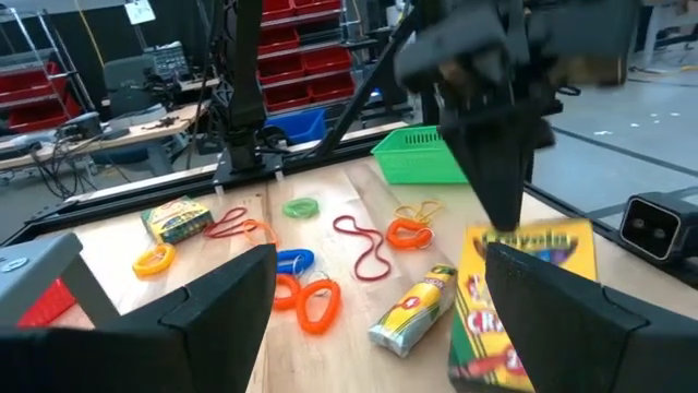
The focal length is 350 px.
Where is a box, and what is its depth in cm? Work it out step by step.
Location: (172, 222)
Endpoints: (148, 231), (207, 209)
Size in pixels = √((207 − 148)² + (231 − 209)²) = 63 px
Real size ≈ 8.3 cm
Depth = focal length × real size ÷ size in pixels = 350 × 8.3 ÷ 63 = 46.1 cm
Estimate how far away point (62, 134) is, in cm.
170.1
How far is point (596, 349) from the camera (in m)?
0.065
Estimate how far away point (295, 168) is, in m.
0.646
